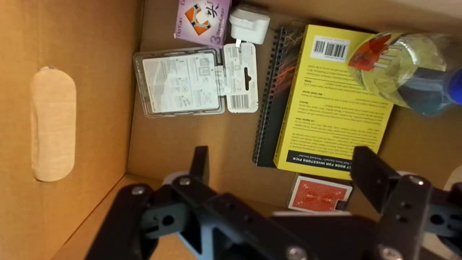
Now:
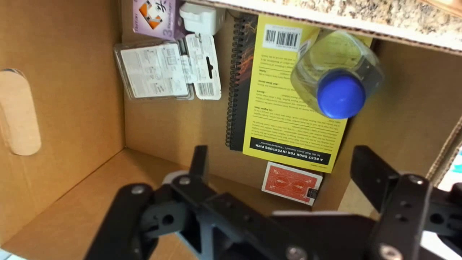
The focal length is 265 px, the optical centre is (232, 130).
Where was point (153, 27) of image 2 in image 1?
[199, 33]
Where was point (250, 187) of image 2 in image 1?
[276, 206]
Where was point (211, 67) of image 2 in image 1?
[249, 78]
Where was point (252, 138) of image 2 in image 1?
[289, 151]
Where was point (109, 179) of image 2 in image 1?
hidden
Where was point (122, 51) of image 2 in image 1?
[144, 60]
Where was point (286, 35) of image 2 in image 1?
[334, 47]
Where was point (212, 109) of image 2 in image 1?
[239, 124]
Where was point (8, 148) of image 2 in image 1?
[34, 172]
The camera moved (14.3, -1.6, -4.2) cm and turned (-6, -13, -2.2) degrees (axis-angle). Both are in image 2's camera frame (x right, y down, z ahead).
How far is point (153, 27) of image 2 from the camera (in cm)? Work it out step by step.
In image 1: (199, 33)
Lens distortion: small
With the camera's turn undone = (199, 33) rotated by (6, 13, 2.2) degrees = (264, 0)
Parallax in x = 264 − 153 = 111 px
Pixels from centre = 264 − 232 = 32 px
Depth = (focal length × move right − pixels from centre × move ahead) ÷ parallax = (265 × 14.3 − 32 × (-4.2)) ÷ 111 = (3789.5 − (-134.4)) ÷ 111 = 3923.9 ÷ 111 = 35.4 cm
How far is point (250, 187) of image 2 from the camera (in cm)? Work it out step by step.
In image 1: (276, 206)
Lens distortion: small
With the camera's turn undone = (276, 206) rotated by (6, 13, 2.2) degrees = (337, 183)
Parallax in x = 337 − 250 = 87 px
Pixels from centre = 337 − 232 = 105 px
Depth = (focal length × move right − pixels from centre × move ahead) ÷ parallax = (265 × 14.3 − 105 × (-4.2)) ÷ 87 = (3789.5 − (-441)) ÷ 87 = 4230.5 ÷ 87 = 48.6 cm
